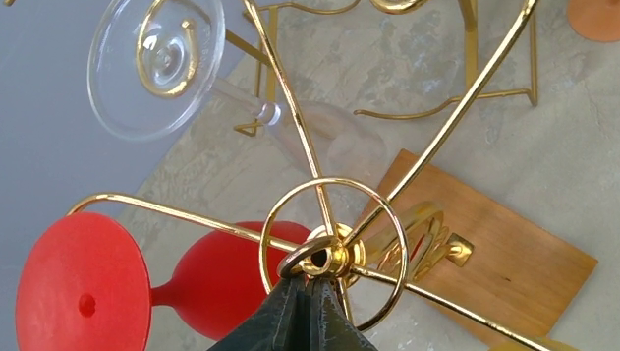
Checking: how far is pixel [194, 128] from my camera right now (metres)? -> 0.622
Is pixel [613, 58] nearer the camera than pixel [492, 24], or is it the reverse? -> pixel [613, 58]
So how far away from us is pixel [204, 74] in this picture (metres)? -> 0.162
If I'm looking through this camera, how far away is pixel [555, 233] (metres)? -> 0.388
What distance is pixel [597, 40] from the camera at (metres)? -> 0.400
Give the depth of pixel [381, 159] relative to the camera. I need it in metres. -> 0.471
